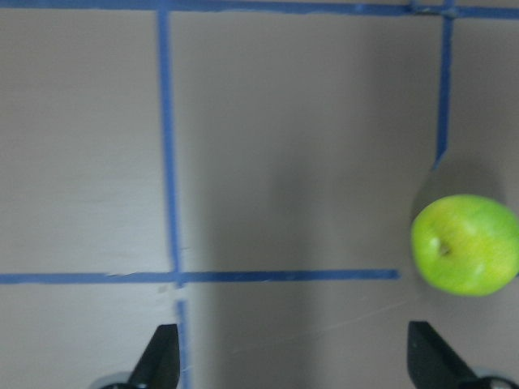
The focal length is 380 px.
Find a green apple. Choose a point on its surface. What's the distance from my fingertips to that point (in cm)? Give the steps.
Where the fingertips would meet: at (290, 330), depth ~ 16.0 cm
Green apple: at (464, 234), depth ~ 33.5 cm
Forward = object depth - fingertip depth = 33.5 - 16.0 = 17.5 cm
Right of the fingertips ~ 16.8 cm
Down from the fingertips ~ -2.3 cm
Straight-line distance = sqrt(forward**2 + right**2 + down**2) = sqrt(17.5**2 + 16.8**2 + (-2.3)**2) = 24.4 cm
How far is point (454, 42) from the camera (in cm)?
35.2
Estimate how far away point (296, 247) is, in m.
0.380
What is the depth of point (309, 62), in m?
0.352
